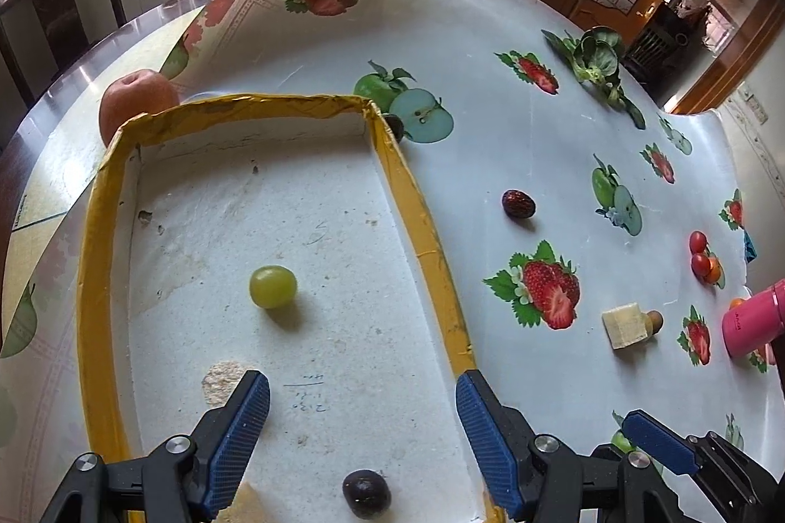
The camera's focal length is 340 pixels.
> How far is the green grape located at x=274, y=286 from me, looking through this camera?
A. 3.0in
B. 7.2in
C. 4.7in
B
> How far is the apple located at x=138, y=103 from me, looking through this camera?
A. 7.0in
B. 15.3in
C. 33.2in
A
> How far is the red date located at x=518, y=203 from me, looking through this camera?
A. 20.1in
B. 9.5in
B
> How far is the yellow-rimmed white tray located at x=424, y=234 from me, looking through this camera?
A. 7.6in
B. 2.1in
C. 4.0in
A
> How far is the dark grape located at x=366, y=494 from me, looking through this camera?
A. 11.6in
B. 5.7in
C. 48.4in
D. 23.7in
B
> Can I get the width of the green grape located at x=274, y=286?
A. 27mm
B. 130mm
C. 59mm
A
